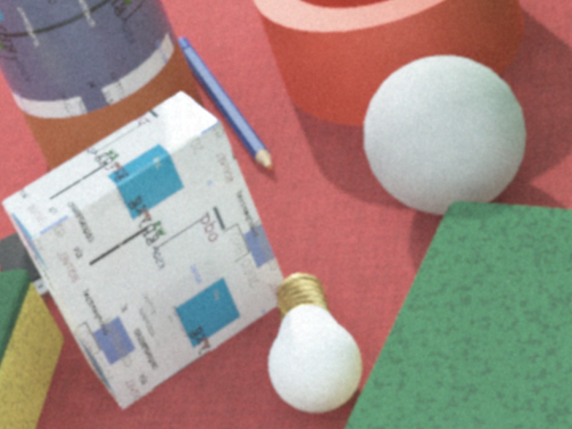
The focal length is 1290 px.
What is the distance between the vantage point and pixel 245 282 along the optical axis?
18.00 inches

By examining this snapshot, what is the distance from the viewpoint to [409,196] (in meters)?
0.460

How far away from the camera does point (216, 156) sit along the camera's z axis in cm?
42.6

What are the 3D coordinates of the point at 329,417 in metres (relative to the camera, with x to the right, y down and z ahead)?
(0.014, 0.065, 0.426)

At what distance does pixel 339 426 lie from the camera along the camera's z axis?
16.62 inches

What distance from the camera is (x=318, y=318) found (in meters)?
0.424

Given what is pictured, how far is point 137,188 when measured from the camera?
1.362 ft

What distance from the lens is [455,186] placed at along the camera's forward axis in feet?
1.476

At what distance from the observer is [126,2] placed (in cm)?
51.4

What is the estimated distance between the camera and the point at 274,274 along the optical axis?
0.463 m
